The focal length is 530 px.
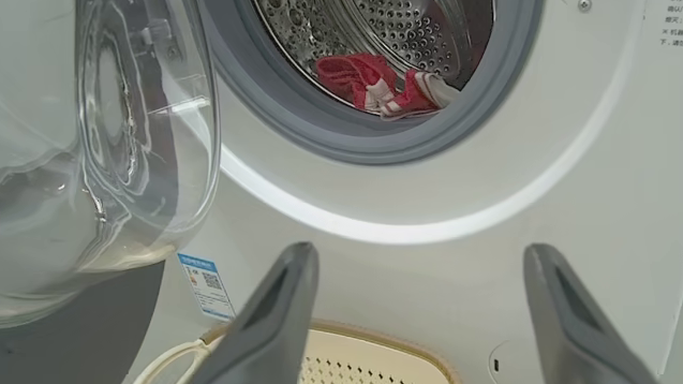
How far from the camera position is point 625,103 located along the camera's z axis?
0.317m

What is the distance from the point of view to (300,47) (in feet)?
2.282

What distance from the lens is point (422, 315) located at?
497 mm

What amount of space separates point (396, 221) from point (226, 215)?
18.6 centimetres

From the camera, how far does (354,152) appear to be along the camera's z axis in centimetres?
45.7

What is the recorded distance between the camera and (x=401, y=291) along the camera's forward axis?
492mm

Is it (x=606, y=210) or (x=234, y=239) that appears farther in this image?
(x=234, y=239)

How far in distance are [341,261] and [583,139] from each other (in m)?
0.253

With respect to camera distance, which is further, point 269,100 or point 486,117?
point 269,100

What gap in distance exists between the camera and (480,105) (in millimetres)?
379

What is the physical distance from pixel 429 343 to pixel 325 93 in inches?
10.64

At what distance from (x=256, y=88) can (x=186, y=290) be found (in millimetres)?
416

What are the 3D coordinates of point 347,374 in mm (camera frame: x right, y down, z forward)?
(5, 181, 512)

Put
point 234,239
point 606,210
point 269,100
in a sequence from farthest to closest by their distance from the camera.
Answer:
point 234,239
point 269,100
point 606,210

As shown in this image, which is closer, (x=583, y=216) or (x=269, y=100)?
(x=583, y=216)

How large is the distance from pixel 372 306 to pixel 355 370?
6.6 centimetres

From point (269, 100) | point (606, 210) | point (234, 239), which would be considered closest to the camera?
point (606, 210)

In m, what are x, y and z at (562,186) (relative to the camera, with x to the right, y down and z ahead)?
(0.157, -0.005, 0.364)

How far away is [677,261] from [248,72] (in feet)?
1.237

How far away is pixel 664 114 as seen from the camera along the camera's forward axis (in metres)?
0.309

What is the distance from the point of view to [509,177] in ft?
1.303

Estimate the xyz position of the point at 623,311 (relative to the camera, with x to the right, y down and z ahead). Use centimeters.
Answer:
(22.4, 9.4, 39.1)

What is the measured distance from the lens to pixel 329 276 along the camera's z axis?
52.8 cm
